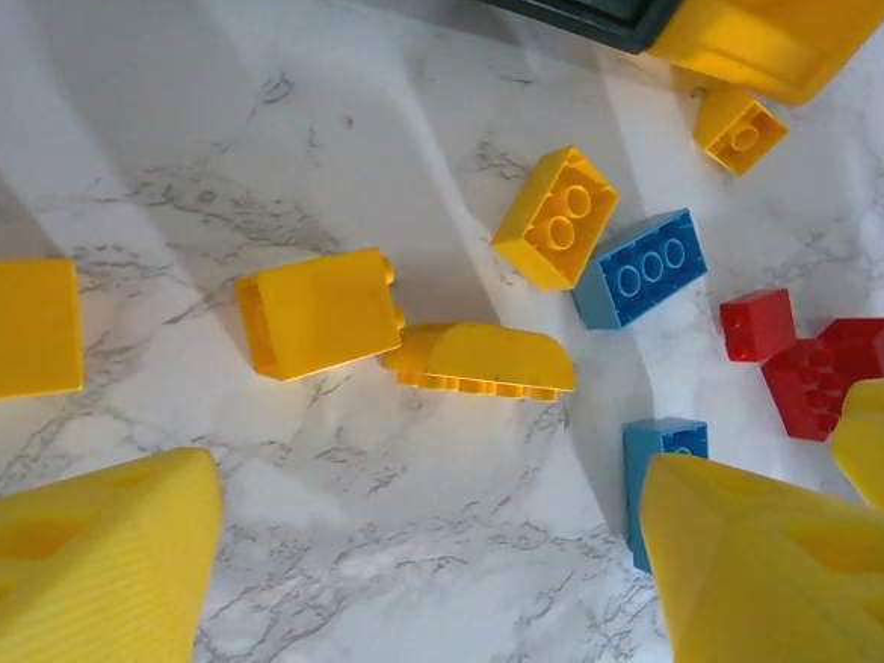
If someone named the wrong side of the yellow block seen at (319, 311) for the curved yellow lego seen at (481, 360) from the camera's view, which side would a correction say: right or left? right
Someone faces the lens and wants the curved yellow lego seen at (481, 360). Starting from the yellow block seen at (319, 311), which way should they reach, their left or right? left
